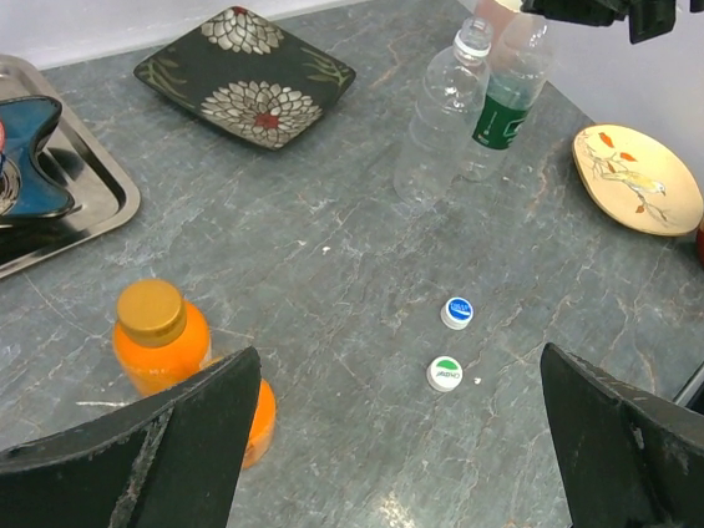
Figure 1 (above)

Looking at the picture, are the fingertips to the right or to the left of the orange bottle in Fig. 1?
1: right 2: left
1: right
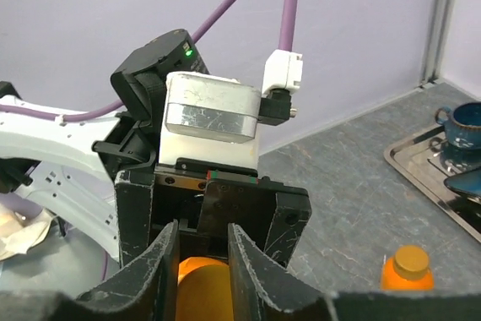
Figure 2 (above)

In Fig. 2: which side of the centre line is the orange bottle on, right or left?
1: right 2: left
1: right
